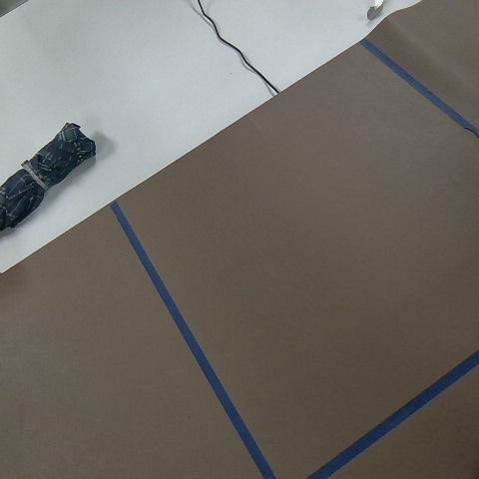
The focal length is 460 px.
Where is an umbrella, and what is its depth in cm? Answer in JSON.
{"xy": [18, 197], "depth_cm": 72.1}
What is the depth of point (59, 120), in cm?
82.8
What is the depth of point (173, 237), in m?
0.560
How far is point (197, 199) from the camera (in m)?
0.577
